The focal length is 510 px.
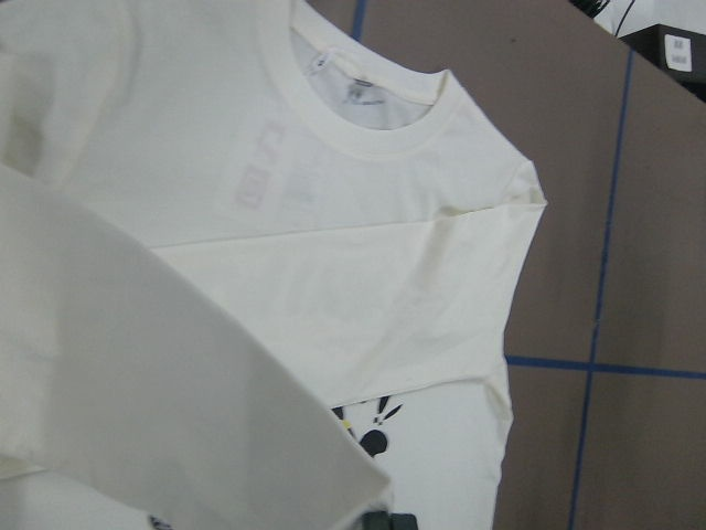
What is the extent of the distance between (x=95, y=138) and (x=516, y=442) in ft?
1.576

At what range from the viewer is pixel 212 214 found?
1.172ft

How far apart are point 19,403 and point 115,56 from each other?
0.218m

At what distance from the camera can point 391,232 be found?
44.4cm

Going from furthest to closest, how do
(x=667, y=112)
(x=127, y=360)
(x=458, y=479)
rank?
1. (x=667, y=112)
2. (x=458, y=479)
3. (x=127, y=360)

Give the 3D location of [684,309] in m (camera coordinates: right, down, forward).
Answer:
(0.482, 0.061, 0.746)

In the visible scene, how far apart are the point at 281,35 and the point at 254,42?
0.025 m

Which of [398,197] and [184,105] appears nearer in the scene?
[184,105]

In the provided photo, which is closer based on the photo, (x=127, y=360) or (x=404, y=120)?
(x=127, y=360)

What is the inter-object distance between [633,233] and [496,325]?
0.280m

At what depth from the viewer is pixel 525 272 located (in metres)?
0.548

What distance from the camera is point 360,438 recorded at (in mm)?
428

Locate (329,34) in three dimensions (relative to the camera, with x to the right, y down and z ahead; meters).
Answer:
(-0.019, -0.186, 0.409)

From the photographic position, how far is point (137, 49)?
0.331 metres

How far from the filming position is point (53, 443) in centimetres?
22.6

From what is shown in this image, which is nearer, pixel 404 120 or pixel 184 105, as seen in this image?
pixel 184 105

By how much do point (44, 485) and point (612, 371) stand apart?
61.0 cm

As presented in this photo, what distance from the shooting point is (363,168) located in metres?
0.428

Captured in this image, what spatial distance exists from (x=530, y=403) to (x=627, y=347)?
7.81 inches

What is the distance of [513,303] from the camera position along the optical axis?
0.538m

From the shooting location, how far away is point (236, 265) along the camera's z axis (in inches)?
14.45

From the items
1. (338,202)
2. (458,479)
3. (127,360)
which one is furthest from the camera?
(458,479)

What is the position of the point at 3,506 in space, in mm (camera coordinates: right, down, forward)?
(-202, 137, 293)
